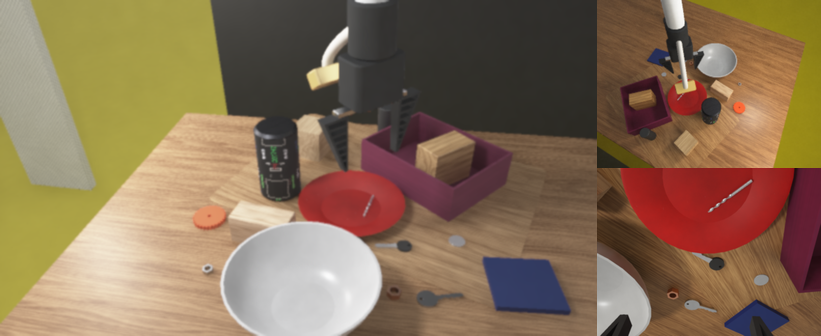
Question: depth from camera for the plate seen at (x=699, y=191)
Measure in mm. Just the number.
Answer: 183

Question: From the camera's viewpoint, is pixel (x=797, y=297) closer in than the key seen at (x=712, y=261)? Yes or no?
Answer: No

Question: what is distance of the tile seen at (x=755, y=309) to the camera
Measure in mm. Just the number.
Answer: 290

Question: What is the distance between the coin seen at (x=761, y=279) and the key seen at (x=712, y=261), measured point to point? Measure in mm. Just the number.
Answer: 82

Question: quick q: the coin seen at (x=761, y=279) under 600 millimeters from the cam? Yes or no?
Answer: Yes

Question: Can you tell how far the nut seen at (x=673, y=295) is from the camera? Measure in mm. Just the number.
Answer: 276

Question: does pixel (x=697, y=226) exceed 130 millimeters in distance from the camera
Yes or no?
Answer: Yes

